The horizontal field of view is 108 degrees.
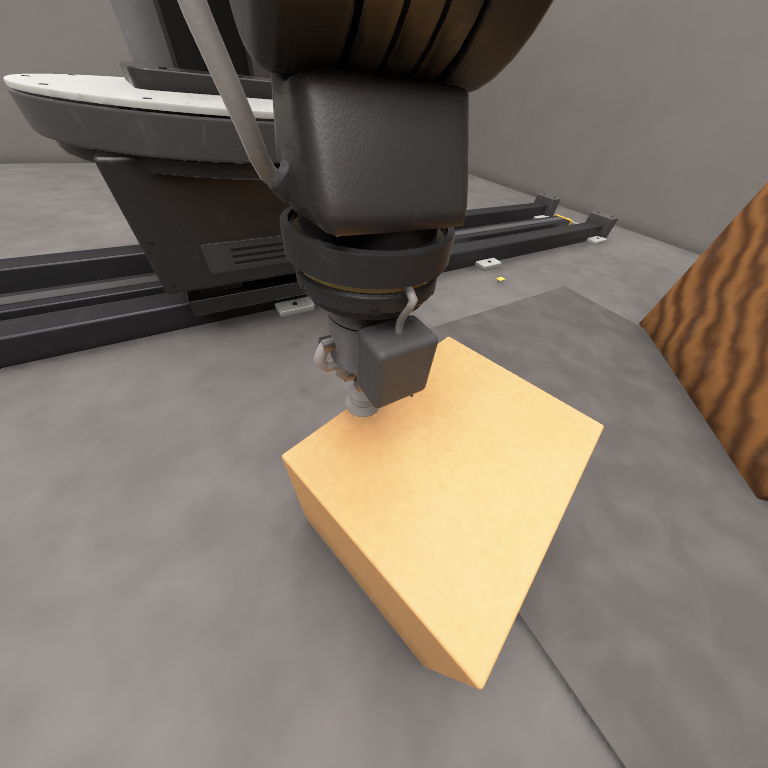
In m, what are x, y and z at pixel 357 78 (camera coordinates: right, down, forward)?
(-0.007, -0.079, 0.071)

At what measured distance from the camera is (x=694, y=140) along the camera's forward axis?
0.778m

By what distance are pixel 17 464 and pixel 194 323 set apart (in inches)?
9.32

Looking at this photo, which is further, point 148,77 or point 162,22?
point 162,22

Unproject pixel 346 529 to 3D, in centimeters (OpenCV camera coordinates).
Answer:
(-1.9, 7.5, 14.1)

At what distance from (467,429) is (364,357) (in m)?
0.103

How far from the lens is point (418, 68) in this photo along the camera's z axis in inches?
2.92

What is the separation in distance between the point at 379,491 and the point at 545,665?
190mm

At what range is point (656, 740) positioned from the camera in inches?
6.93

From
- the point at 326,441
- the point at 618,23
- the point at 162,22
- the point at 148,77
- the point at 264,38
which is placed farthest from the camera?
the point at 618,23

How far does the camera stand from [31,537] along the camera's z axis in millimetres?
226

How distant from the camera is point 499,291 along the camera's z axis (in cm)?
57.8

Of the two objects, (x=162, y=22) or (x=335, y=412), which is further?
(x=162, y=22)

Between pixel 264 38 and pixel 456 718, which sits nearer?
pixel 264 38

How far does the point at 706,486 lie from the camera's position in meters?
0.302

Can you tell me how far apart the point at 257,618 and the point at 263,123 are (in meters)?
0.406

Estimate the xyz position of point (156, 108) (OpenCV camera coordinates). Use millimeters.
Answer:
(-185, -224, 224)

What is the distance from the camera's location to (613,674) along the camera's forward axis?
0.195 m

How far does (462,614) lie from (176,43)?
0.707 m

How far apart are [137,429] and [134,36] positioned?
52.0 cm

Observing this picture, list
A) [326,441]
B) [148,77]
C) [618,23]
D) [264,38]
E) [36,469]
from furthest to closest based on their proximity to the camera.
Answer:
[618,23]
[148,77]
[36,469]
[326,441]
[264,38]

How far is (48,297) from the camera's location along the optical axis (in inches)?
15.64

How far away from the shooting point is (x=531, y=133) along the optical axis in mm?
1116
